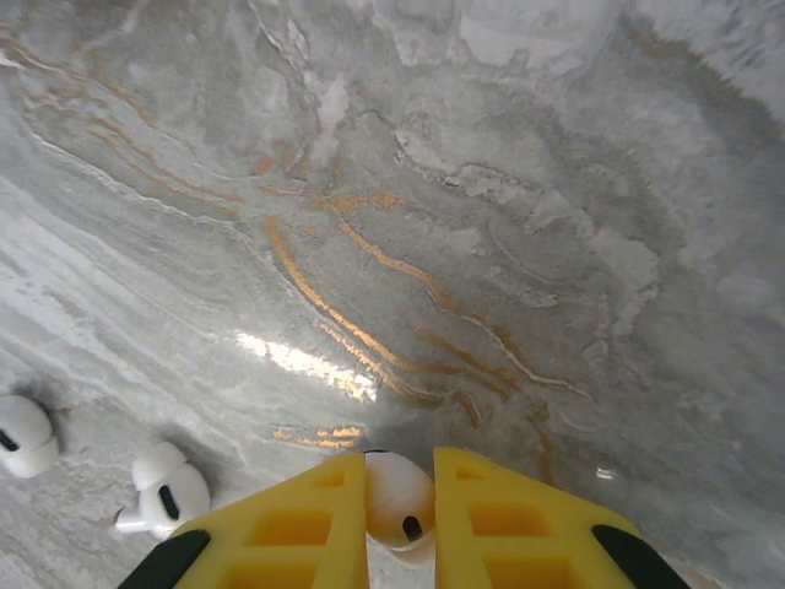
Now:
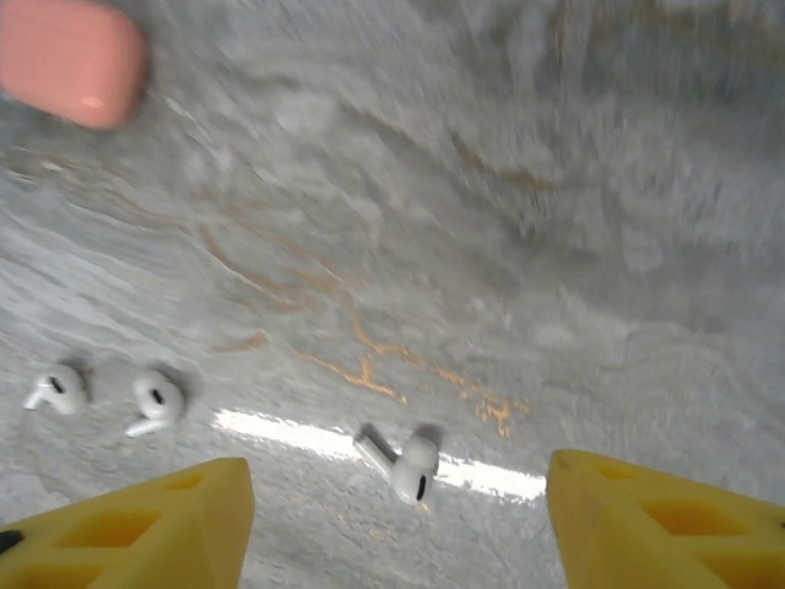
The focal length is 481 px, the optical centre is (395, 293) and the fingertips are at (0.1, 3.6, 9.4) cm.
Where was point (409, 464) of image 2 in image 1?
out of view
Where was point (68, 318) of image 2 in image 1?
[29, 324]
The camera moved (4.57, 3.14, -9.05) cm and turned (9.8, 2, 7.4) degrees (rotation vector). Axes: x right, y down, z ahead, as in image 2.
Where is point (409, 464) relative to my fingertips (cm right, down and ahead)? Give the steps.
Same point in image 1: out of view, so can't triangulate
Depth ≈ 16.9 cm
Right of the camera = (x - centre x) × depth / focal length = (409 - 395) × 16.9 / 481 = 0.5 cm
Down from the camera = (y - centre y) × depth / focal length = (464 - 293) × 16.9 / 481 = 6.0 cm
From the fingertips = (right, down, depth) - fingertips = (0.5, 6.0, 16.9) - (0.1, 3.6, 9.4) = (0.4, 2.4, 7.5) cm
Between the fingers? no
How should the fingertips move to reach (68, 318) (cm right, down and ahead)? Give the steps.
Same point in image 1: (29, 324)
Lens distortion: small
Corrected for the turn = (29, 324) rotated by (-9.8, -2, -7.4) degrees = (1, 462)
Disparity in y = 462 - 318 = 144 px
Pixels from centre = 462 - 293 = 169 px
Depth = (focal length × move down - pixels from centre × move ahead) / disparity = (481 × 3.14 - 169 × (-9.05)) / 144 = (1510.34 - (-1529.45)) / 144 = 3039.79 / 144 = 21.1 cm
Right of the camera ≈ -14.5 cm
Down from the camera ≈ 1.1 cm
From the fingertips = (right, down, depth) - fingertips = (-14.5, 1.1, 21.1) - (0.1, 3.6, 9.4) = (-14.6, -2.5, 11.7) cm
Between the fingers? no
